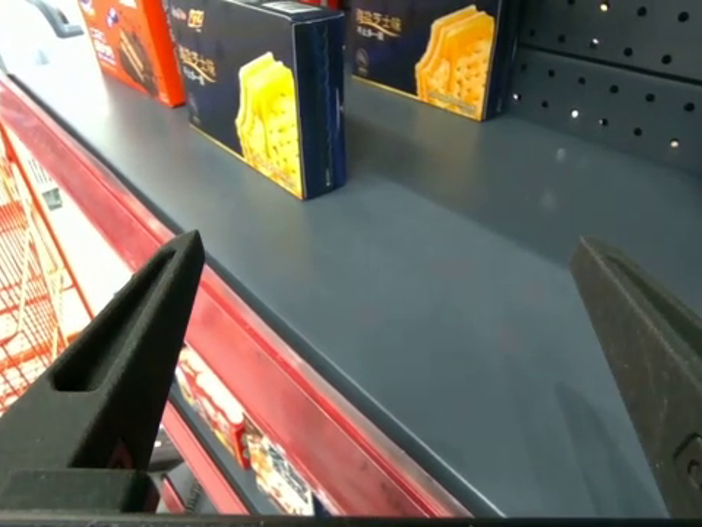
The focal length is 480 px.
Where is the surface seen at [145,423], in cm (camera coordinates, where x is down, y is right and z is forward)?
(2.9, -3.7, 8.6)

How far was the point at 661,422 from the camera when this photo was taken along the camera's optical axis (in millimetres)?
85

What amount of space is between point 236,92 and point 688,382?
330 millimetres

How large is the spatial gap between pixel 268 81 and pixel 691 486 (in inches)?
11.63

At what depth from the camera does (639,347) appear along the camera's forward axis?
9.1cm

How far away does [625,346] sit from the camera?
0.096 meters

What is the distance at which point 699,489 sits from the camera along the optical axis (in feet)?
0.248

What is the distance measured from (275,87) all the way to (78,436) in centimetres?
26.9

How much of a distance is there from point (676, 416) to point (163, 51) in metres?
0.482

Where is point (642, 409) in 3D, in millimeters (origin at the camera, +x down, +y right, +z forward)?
(28, 56, 90)

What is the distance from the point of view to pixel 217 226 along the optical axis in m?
0.300

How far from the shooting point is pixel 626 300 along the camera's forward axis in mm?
95

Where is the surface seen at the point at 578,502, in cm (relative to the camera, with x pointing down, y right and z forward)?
(8.2, 7.8, 16.3)

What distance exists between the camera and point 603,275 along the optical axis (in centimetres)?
10.5

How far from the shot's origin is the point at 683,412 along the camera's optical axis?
7.8cm

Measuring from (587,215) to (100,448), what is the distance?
0.292 meters

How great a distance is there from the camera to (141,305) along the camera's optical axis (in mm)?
96
